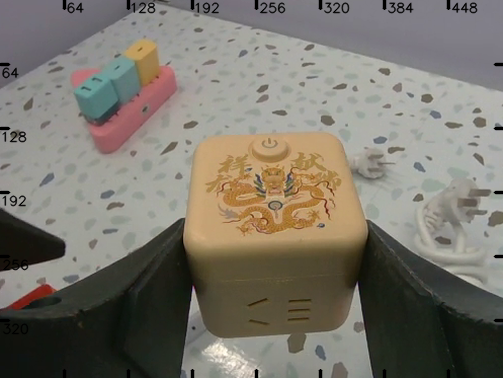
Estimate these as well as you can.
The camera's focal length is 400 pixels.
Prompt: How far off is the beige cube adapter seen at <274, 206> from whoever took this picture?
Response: 4.8 inches

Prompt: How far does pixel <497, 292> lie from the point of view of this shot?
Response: 12.3 inches

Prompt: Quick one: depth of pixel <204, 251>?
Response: 4.6 inches

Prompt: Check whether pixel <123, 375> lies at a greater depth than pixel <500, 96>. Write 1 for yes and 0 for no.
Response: 0

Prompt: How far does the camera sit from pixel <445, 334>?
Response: 2.5 inches

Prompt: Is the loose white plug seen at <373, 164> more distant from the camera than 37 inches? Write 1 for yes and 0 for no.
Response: 0

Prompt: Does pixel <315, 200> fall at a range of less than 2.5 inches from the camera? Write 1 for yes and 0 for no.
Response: 0

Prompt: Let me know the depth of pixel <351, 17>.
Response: 22.5 inches

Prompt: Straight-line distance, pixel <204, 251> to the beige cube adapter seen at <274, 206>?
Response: 1.0 inches

